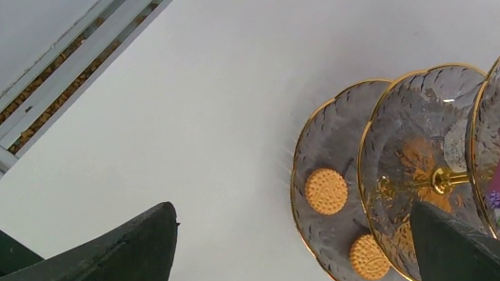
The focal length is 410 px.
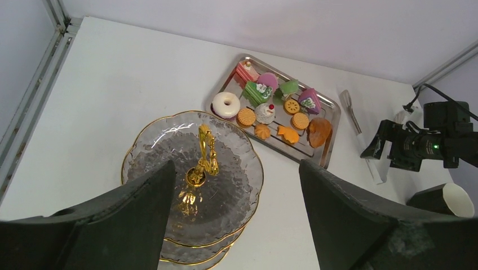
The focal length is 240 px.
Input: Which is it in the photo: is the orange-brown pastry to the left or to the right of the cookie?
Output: Right
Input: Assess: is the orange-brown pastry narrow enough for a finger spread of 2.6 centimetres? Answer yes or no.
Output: No
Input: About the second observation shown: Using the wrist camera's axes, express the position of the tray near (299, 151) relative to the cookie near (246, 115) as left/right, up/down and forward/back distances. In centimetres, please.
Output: Right: 13.7 centimetres / down: 9.2 centimetres / forward: 0.9 centimetres
